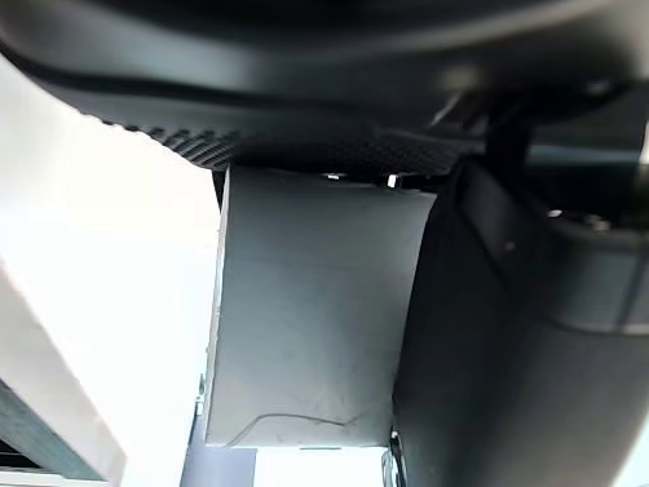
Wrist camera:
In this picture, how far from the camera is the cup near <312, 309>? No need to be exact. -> Looks like 0.08 m.
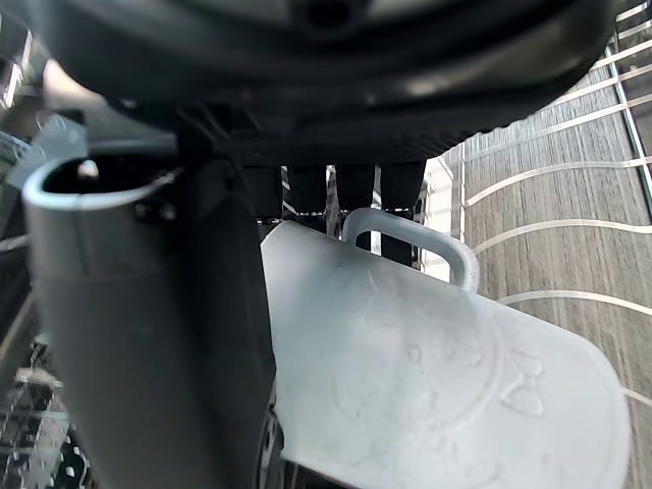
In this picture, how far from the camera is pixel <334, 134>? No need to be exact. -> Looks like 0.06 m.
